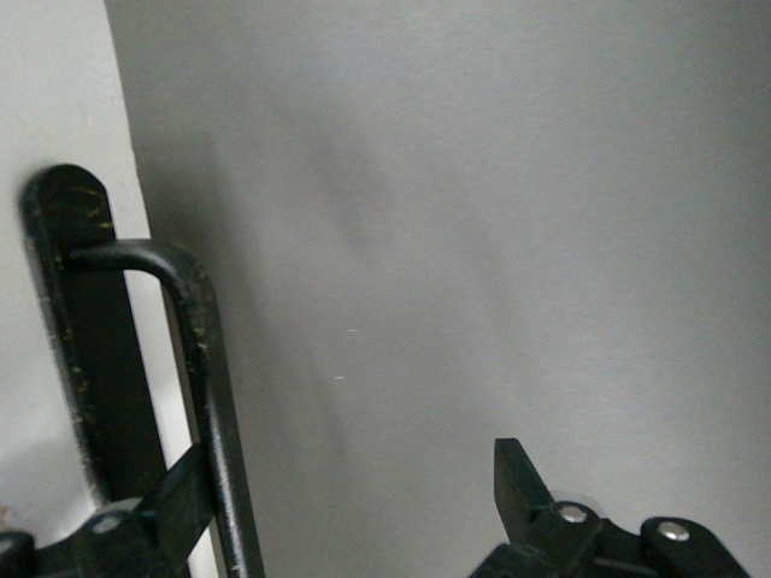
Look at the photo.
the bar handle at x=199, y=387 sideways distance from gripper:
Left: 4 centimeters.
